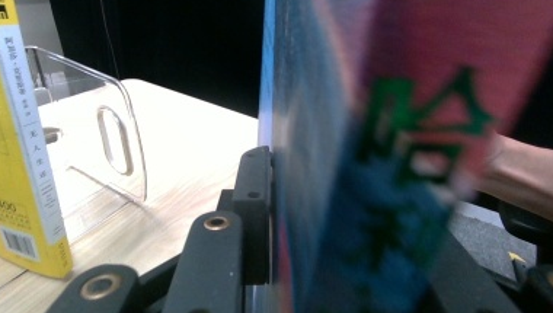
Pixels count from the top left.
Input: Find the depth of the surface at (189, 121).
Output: 54 cm from the camera.
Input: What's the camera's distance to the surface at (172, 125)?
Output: Roughly 51 cm.
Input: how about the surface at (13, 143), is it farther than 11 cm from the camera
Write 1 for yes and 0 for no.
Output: 1
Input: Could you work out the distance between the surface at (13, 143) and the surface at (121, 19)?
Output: Close to 143 cm.
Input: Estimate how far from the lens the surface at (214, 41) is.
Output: It's about 110 cm away.
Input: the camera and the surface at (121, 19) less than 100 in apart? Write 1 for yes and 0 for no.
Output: 1
